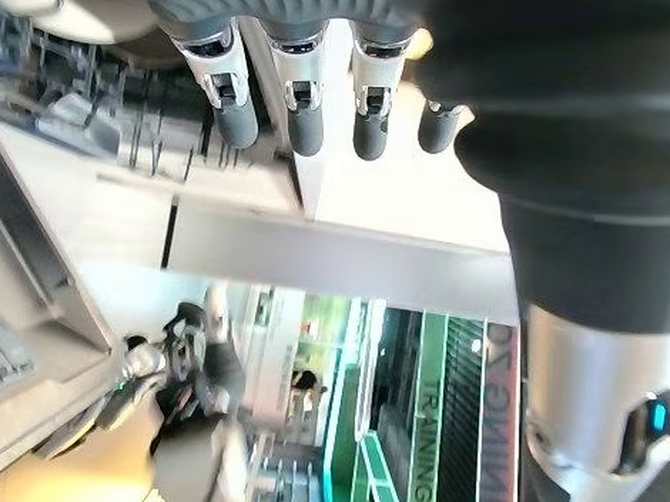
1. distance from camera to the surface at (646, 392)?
Roughly 6.8 cm from the viewpoint.
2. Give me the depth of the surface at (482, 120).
It's about 6.3 cm away.
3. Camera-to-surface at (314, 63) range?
I'd estimate 13.9 cm.
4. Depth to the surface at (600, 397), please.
I'd say 7.1 cm.
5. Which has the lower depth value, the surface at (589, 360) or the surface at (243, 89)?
It's the surface at (589, 360).
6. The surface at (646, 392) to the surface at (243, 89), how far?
They're about 13.5 cm apart.
